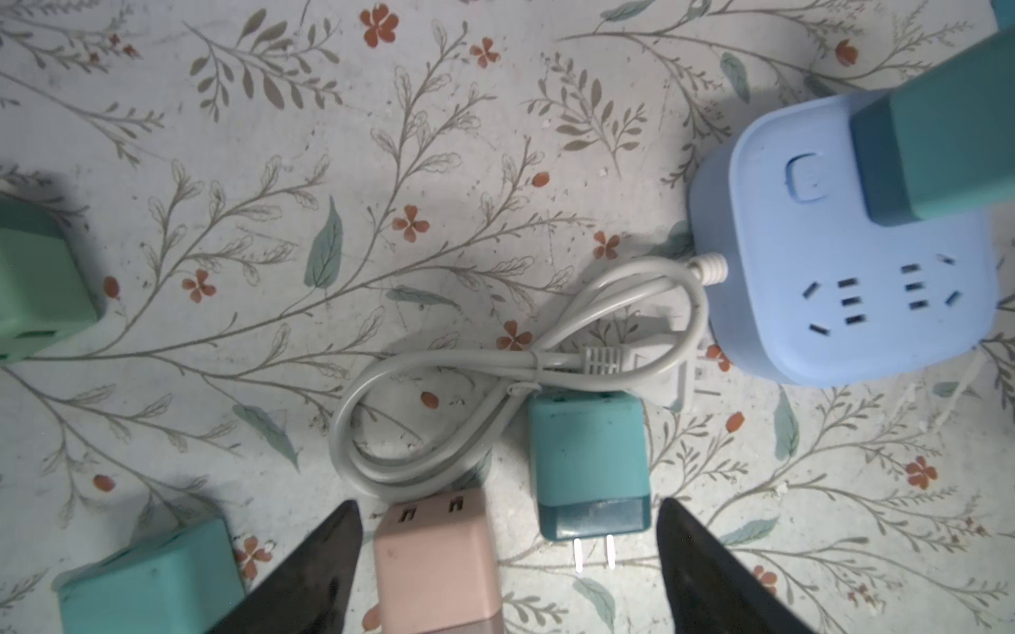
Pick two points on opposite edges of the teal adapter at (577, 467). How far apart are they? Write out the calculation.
Actual size: about 4.2 cm
Edge pixels: (532, 471), (648, 462)
Size in the image = sqrt((648 - 532)^2 + (471 - 462)^2) = 116 px
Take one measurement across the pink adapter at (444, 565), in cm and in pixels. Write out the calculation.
Actual size: about 4.1 cm
Edge pixels: (376, 572), (496, 560)
Size in the image = sqrt((496 - 376)^2 + (572 - 560)^2) = 121 px
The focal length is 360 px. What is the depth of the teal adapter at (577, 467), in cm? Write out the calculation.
Distance from the camera = focal length * actual size / size in the image = 360 * 4.2 / 116 = 13.0 cm
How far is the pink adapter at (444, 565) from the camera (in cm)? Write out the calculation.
Distance from the camera = focal length * actual size / size in the image = 360 * 4.1 / 121 = 12.2 cm
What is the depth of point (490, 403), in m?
0.145
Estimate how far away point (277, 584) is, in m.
0.067
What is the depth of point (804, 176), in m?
0.127
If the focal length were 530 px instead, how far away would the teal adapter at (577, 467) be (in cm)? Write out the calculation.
Distance from the camera = focal length * actual size / size in the image = 530 * 4.2 / 116 = 19.2 cm
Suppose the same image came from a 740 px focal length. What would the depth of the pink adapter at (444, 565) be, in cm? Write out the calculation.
Distance from the camera = focal length * actual size / size in the image = 740 * 4.1 / 121 = 25.1 cm
